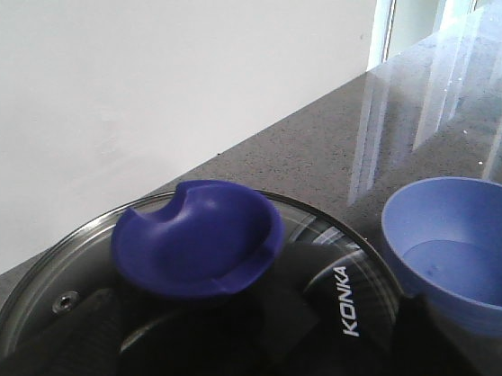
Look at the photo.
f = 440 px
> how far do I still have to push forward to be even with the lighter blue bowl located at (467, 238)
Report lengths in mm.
278 mm
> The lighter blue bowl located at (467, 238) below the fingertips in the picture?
no
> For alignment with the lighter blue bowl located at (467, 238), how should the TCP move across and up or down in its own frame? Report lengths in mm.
198 mm to the right, 111 mm down
